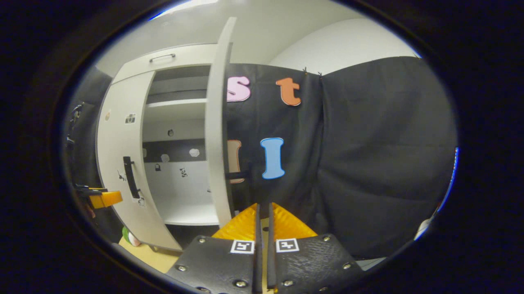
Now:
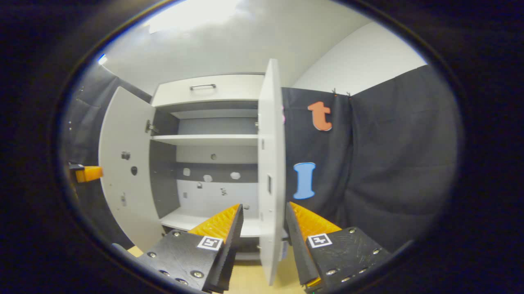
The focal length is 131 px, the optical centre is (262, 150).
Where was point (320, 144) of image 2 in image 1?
[289, 119]
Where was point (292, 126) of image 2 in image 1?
[257, 101]
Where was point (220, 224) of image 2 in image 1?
on the gripper
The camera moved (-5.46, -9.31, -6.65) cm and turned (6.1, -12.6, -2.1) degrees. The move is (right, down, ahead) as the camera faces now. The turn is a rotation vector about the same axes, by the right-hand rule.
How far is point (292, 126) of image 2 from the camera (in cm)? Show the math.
Same point in image 1: (257, 101)
Lens distortion: too large to triangulate
Estimated depth: about 94.5 cm
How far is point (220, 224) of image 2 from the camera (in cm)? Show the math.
Same point in image 1: it moves with the camera, so can't triangulate
Estimated depth: about 9.3 cm
